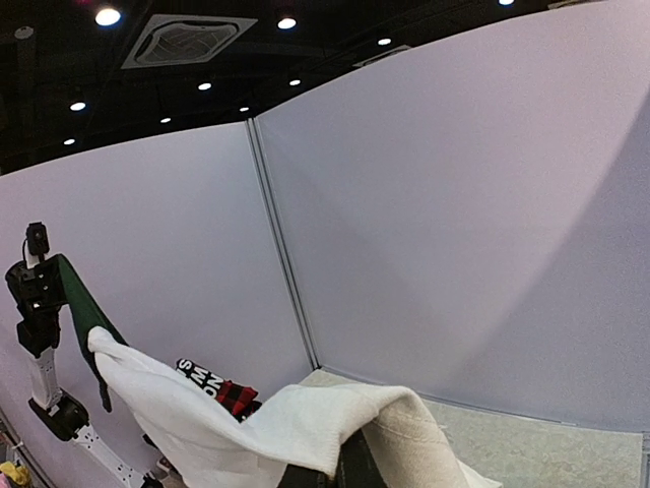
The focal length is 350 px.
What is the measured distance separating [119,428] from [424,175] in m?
1.053

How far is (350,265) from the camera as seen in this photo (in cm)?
101.3

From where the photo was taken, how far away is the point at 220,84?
402.3cm

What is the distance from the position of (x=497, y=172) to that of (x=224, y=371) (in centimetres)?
95.6

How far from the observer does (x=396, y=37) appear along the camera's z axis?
3.670 m

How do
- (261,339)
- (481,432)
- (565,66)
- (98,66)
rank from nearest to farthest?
(565,66) < (481,432) < (261,339) < (98,66)

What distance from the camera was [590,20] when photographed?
40.8 cm

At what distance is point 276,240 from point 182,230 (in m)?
0.348

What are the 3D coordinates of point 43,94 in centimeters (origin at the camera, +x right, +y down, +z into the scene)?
(-318.5, -166.9, 273.1)

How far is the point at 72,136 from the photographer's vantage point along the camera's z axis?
3.739 m

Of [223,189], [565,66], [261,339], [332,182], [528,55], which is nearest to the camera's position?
[565,66]

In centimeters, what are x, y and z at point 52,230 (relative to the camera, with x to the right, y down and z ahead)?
(-68.1, -3.1, 67.4)

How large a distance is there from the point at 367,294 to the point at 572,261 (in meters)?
0.580

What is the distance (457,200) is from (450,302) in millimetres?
258

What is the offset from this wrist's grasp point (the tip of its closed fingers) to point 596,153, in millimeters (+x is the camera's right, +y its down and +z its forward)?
(499, -219, 399)

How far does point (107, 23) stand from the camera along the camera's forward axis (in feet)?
7.630

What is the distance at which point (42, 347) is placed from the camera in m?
0.485

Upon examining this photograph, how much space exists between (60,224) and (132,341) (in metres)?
0.366

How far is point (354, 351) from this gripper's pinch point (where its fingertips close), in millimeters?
1078

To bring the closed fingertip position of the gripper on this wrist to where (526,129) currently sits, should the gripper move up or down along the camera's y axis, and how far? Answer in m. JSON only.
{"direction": "up", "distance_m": 0.273}

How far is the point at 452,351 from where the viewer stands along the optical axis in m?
0.855

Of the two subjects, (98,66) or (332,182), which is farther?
(98,66)

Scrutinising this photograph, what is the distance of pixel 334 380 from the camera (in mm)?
1160

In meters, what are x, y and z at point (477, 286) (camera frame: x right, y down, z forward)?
(0.353, 0.101, 0.754)

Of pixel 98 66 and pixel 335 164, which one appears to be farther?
pixel 98 66

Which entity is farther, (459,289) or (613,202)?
(459,289)

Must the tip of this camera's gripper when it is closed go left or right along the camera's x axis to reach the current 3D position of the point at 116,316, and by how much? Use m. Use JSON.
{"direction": "left", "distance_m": 0.559}
